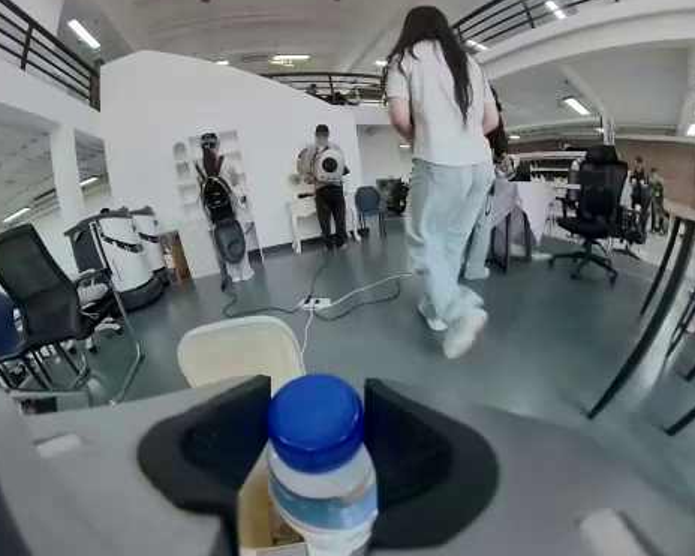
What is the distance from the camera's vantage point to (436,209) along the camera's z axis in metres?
0.942

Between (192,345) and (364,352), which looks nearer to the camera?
(192,345)

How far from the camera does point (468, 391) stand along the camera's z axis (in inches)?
32.34

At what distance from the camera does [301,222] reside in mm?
3387

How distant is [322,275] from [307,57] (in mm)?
7789

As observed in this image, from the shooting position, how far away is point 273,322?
0.298 meters

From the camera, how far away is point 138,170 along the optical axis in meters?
2.081

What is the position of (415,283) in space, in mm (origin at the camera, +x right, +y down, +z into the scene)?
(548, 50, 1805)

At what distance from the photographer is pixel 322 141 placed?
258.4cm

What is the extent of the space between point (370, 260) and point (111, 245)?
266.3 cm

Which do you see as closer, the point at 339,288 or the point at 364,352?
the point at 364,352

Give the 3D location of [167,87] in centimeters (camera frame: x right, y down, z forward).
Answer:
(-238.2, -260.4, 188.8)

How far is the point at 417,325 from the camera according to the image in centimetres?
128.4

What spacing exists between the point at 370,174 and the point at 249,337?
22.009 ft

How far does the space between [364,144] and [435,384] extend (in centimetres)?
647.5

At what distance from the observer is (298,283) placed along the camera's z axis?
2.023 metres

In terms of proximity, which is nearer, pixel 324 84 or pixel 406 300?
pixel 406 300
